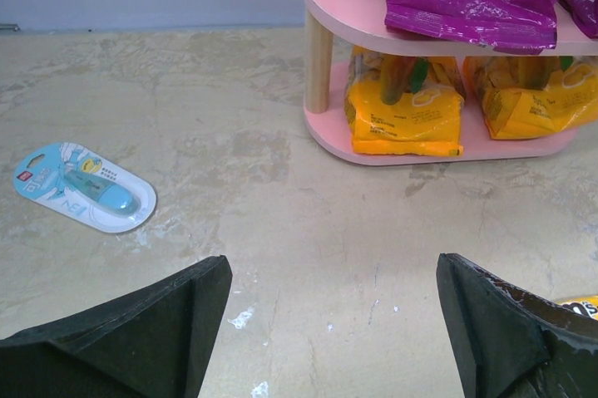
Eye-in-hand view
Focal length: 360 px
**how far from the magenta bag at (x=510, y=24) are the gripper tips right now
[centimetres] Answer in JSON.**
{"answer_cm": 23.3}

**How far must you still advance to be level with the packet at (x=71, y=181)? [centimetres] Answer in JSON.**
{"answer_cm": 19.6}

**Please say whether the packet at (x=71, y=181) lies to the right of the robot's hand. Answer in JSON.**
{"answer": false}

